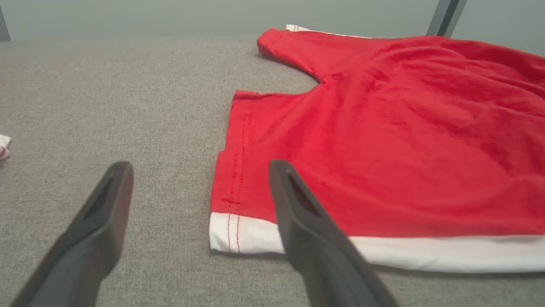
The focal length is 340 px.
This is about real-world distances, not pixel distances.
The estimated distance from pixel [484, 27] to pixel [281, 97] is 30 inches.
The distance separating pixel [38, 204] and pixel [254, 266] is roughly 5 inches.
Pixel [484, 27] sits 34 inches from the camera.
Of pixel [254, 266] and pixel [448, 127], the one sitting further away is pixel [448, 127].
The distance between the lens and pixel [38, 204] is 8 inches.
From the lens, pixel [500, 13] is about 33 inches away.
